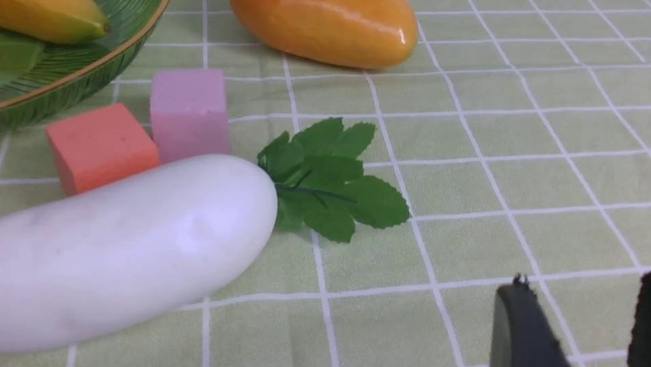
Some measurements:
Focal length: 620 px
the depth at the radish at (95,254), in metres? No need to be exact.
0.21
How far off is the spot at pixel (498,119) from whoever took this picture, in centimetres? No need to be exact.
36
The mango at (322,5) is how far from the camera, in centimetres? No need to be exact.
35
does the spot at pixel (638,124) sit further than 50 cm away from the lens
no
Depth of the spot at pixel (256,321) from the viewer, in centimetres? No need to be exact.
25
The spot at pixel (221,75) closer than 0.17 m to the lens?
no
